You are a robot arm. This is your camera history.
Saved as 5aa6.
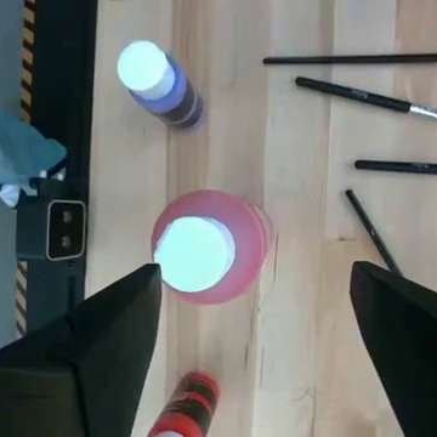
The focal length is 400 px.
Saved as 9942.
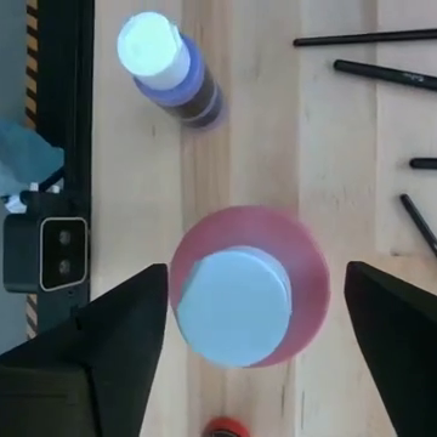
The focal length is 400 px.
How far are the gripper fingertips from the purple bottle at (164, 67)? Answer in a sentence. Measured from the fingertips, the purple bottle at (164, 67) is 10.3 cm away.
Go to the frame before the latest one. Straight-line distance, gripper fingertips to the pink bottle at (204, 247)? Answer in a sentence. The straight-line distance between the gripper tips and the pink bottle at (204, 247) is 3.6 cm.
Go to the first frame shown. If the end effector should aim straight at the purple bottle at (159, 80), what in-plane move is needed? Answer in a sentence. To aim the arm at the purple bottle at (159, 80), jog it 4.7 cm to the left and 5.0 cm up.
